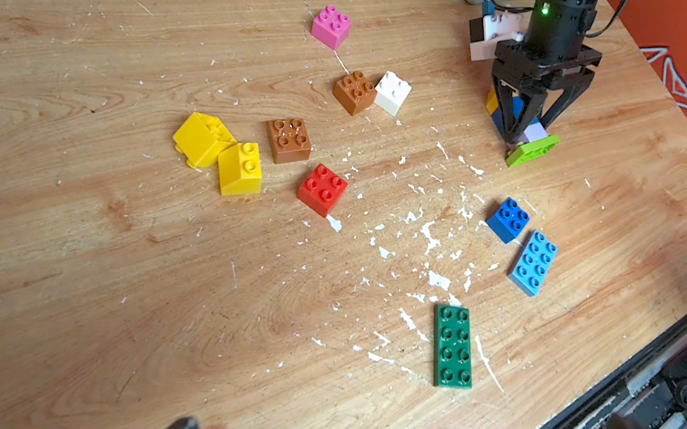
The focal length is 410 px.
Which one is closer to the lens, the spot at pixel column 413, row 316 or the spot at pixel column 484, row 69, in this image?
The spot at pixel column 413, row 316

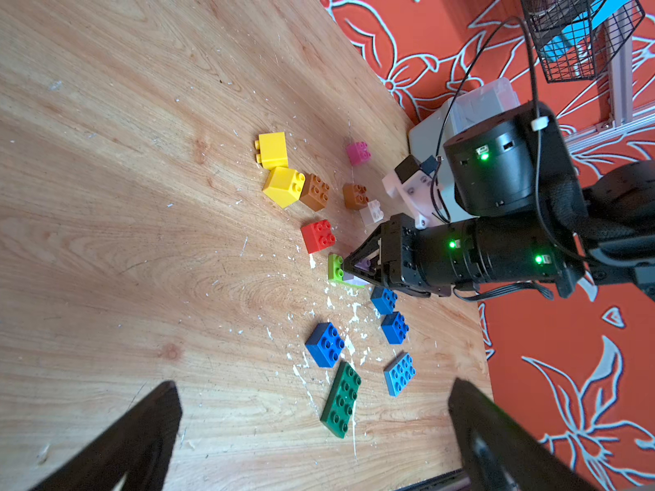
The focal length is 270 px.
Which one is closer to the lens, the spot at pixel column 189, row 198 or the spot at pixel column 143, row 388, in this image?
The spot at pixel column 143, row 388

